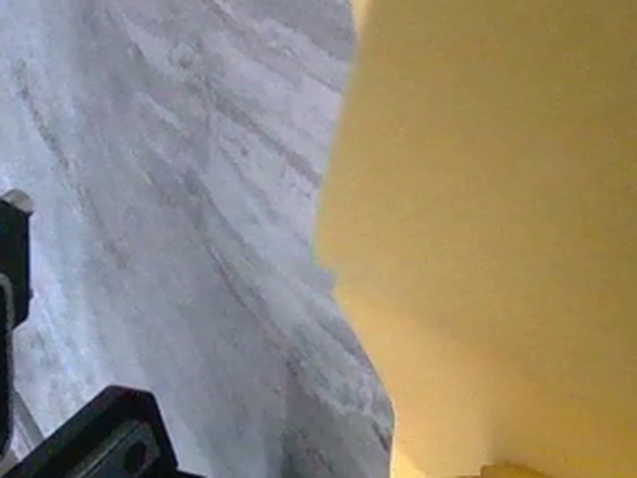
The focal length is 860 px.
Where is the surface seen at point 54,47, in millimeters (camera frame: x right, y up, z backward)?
(-77, 57, -268)

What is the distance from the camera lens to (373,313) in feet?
0.317

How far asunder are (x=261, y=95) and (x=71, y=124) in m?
0.147

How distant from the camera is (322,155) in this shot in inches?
4.97

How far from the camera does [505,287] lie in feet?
0.253

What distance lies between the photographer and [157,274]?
0.740ft

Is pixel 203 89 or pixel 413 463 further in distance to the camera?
pixel 203 89

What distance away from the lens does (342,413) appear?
143 mm

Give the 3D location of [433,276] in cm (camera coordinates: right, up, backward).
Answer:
(1.1, -0.4, -8.5)

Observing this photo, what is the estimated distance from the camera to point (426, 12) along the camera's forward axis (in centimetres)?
7.6

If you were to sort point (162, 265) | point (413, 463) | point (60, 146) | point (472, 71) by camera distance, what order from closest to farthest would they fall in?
point (472, 71), point (413, 463), point (162, 265), point (60, 146)

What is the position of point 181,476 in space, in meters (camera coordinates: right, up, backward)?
(-0.029, -0.051, -0.198)

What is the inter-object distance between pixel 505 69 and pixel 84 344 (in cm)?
30.0

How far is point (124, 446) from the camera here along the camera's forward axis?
183 mm

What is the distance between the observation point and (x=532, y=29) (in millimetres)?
66

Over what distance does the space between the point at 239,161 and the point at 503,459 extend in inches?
3.31

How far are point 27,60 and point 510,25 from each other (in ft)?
0.893

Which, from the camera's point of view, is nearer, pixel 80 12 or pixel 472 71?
pixel 472 71

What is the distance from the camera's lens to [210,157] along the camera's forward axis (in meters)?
0.169

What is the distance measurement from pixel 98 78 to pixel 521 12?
0.182 meters

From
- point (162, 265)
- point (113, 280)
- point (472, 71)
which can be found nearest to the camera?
point (472, 71)

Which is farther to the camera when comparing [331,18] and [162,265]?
[162,265]

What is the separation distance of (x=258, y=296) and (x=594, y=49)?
110 mm
